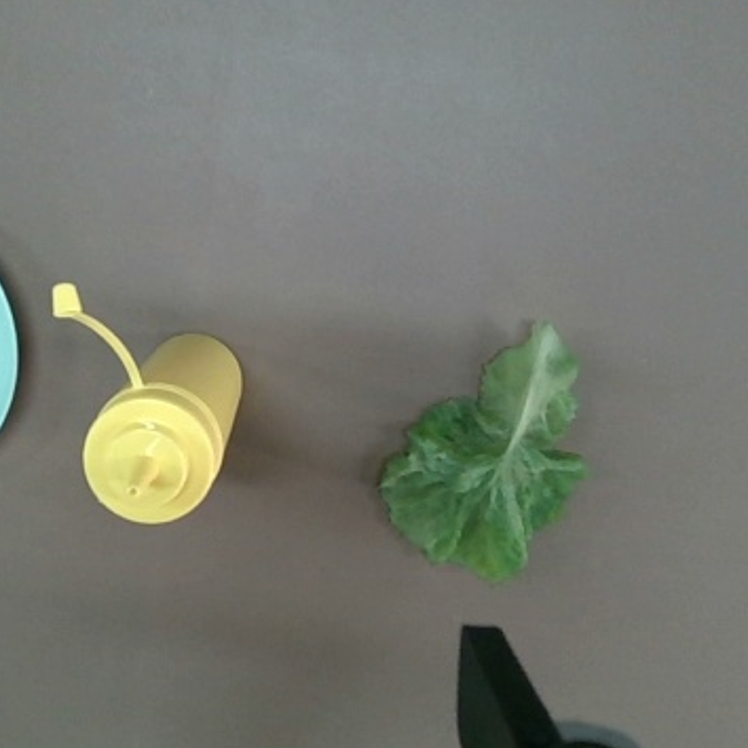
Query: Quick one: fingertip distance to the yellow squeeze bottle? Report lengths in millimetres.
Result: approx 208 mm
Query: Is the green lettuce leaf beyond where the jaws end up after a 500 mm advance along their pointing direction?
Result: No
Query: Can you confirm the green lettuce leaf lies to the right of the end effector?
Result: Yes
